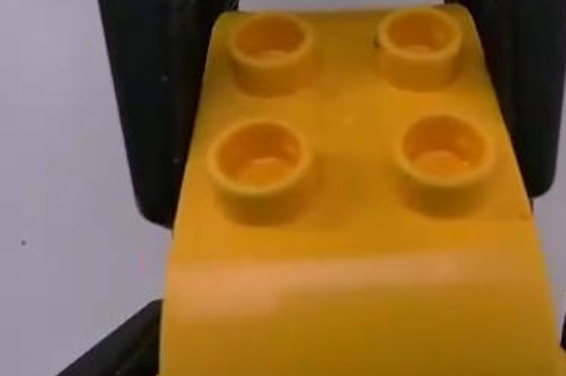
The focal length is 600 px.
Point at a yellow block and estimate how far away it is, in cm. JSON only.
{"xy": [358, 318], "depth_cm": 5.0}
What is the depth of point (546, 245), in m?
0.122
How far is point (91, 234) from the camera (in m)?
0.122
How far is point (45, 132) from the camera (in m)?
0.141
